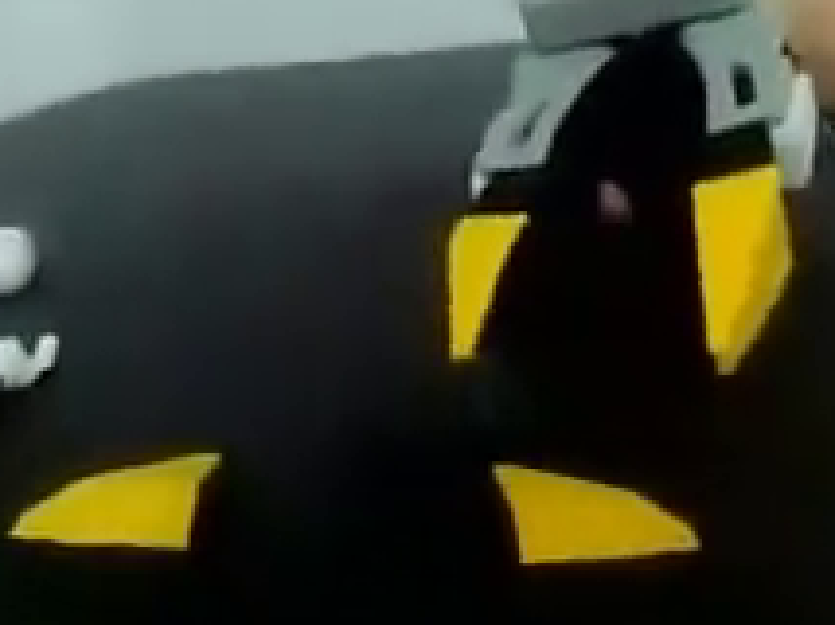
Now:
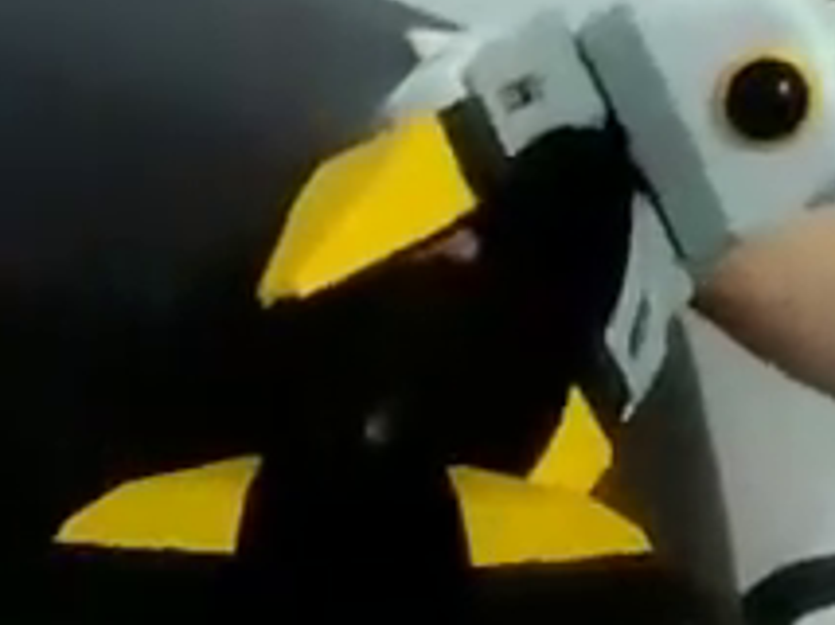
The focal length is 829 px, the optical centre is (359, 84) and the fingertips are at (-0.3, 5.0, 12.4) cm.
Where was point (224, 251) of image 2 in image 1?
[407, 321]
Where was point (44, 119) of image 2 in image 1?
[220, 260]
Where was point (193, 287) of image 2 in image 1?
[373, 359]
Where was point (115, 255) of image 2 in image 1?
[285, 342]
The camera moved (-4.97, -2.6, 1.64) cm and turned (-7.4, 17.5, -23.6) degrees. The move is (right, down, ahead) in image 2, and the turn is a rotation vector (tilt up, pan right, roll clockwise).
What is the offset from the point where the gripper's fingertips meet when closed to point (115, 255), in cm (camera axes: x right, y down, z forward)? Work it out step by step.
Same point in image 1: (285, 342)
Lens distortion: small
Without the rotation = (285, 342) rotated by (7.4, -17.5, 23.6) degrees = (-58, 141)
Parallax in x = -58 - 115 = -173 px
Pixels from centre = -58 - 359 = -417 px
Depth = (focal length · move right - pixels from centre · move ahead) / parallax = (829 · (-4.97) - (-417) · 1.64) / (-173) = (-4120.13 - (-683.88)) / (-173) = -3436.25 / (-173) = 19.9 cm
Right of the camera ≈ -6.2 cm
Down from the camera ≈ 4.3 cm
Offset = (right, down, depth) - fingertips = (-6.2, 4.3, 19.9) - (-0.3, 5.0, 12.4) = (-5.9, -0.7, 7.5) cm
Would closing now pinch that exact spot? no
